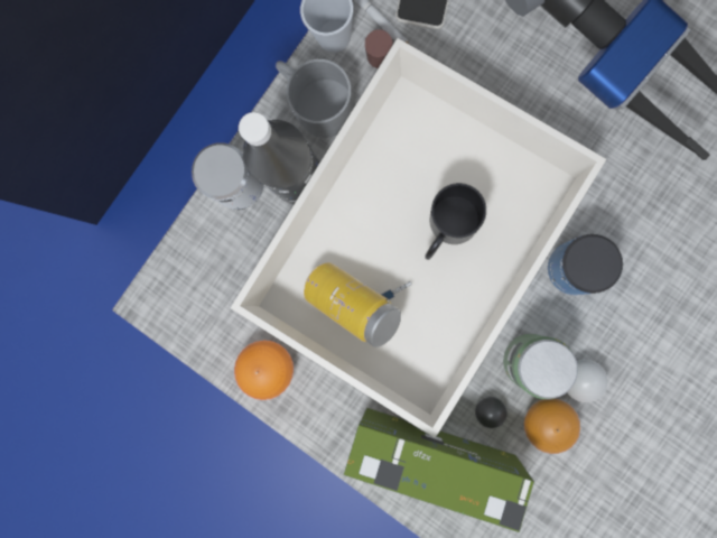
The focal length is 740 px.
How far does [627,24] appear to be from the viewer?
85.2cm

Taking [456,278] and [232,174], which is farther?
[456,278]

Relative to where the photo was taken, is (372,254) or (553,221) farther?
(372,254)

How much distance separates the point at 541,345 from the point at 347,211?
1.093 feet

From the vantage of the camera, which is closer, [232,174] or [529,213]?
[232,174]

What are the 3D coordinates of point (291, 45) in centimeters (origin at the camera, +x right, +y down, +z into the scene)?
(-15.2, -51.0, 168.3)

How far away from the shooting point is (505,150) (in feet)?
3.382

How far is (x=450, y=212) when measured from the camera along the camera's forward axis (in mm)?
1028

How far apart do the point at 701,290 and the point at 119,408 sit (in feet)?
4.067

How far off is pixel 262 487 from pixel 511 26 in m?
1.102

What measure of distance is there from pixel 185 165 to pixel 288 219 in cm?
83.5

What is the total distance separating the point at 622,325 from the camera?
1.009 meters

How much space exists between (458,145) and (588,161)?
18.9 centimetres

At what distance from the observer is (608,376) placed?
1007 mm

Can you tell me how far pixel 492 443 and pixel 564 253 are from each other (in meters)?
0.285

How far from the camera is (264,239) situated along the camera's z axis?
1.052 meters

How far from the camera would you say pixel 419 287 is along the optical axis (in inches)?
40.53

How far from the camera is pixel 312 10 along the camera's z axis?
1.004 metres

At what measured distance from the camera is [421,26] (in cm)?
105.0

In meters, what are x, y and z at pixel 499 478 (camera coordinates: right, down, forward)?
(0.163, 0.243, 0.857)

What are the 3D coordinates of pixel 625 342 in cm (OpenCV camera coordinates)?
(36.5, 10.0, 100.8)
